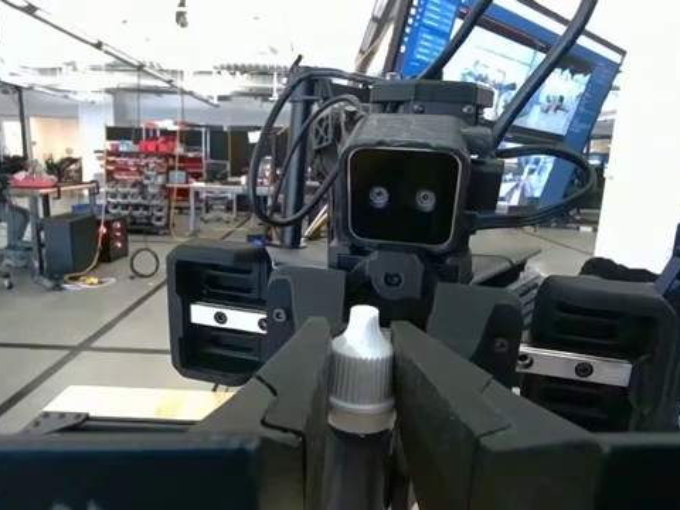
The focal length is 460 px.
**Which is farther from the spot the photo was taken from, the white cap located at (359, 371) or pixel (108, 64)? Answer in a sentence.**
As for the white cap located at (359, 371) and pixel (108, 64), the farther away is pixel (108, 64).

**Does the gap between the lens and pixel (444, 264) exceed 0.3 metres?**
No.

